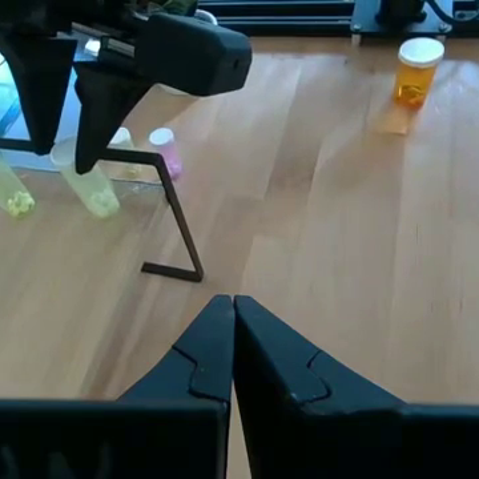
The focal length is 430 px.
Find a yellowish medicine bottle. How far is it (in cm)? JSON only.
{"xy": [421, 51], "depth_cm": 47.5}
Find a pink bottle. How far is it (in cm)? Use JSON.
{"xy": [160, 139], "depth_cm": 48.4}
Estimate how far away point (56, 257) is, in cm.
30.8
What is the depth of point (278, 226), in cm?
46.4
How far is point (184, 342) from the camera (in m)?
0.08
